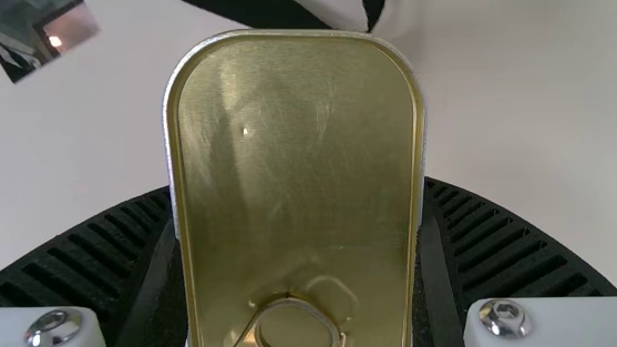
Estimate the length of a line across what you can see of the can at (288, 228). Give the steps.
Actual size ≈ 5.3 cm
Endpoints: (176, 228), (417, 228)
Size in the image = 417 - 176 = 241 px
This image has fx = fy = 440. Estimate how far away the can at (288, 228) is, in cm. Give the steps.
Depth = focal length * actual size / size in the image = 440 * 5.3 / 241 = 9.7 cm
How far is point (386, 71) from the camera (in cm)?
9.4
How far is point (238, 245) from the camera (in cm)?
9.7
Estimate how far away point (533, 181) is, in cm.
25.3
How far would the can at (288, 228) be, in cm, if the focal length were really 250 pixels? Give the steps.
Depth = focal length * actual size / size in the image = 250 * 5.3 / 241 = 5.5 cm
